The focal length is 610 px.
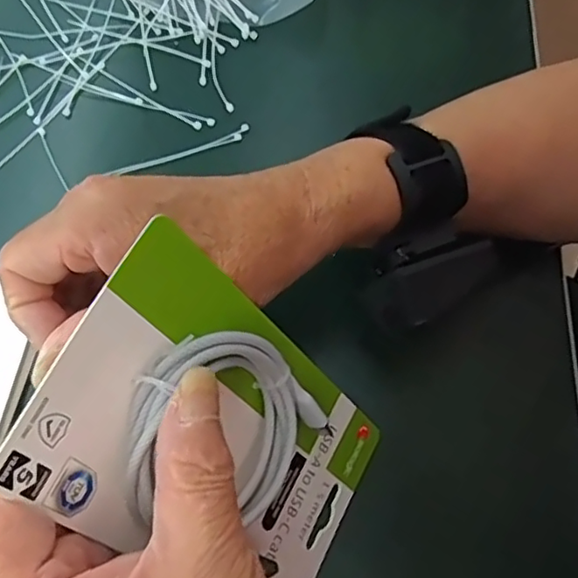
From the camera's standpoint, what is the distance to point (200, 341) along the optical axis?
21.9cm

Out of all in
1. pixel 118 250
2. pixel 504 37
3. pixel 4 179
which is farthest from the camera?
pixel 504 37

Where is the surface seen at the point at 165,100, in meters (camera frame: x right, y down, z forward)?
(-0.082, -0.125, 0.390)

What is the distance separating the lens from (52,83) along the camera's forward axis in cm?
39.3

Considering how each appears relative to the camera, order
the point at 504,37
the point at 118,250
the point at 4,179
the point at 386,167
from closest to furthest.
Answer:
1. the point at 118,250
2. the point at 386,167
3. the point at 4,179
4. the point at 504,37

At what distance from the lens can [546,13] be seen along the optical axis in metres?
1.65

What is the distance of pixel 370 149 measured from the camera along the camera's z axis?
10.69 inches

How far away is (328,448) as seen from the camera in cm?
29.7

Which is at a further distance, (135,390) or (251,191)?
(251,191)

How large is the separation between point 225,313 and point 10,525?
102mm

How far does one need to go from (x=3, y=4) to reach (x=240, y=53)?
18.5 centimetres

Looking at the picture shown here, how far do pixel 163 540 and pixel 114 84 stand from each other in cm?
30.8

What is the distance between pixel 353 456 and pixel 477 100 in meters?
0.19

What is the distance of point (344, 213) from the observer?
0.847 feet

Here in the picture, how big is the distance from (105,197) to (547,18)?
1785 millimetres

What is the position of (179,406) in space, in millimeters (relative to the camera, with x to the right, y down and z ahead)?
(-36, 37, 199)

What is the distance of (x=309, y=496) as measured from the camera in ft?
0.96

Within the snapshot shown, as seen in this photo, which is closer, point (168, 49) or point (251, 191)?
point (251, 191)

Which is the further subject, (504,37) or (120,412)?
(504,37)

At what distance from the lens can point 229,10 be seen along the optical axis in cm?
40.8

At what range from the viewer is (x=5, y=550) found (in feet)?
0.56

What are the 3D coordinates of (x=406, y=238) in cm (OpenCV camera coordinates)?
(5.4, -2.4, 29.2)

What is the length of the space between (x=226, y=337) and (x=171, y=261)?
35mm
